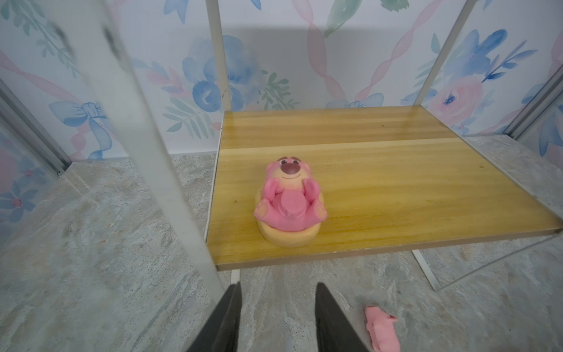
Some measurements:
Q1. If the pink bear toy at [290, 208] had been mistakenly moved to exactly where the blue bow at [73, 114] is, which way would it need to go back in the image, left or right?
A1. right

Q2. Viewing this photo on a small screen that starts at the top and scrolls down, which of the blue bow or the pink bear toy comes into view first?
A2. the blue bow

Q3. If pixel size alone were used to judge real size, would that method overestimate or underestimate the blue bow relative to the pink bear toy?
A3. underestimate

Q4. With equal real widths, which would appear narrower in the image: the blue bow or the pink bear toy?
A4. the blue bow

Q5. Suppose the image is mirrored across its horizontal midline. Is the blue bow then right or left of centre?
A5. left

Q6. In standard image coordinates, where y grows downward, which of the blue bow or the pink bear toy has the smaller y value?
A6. the blue bow

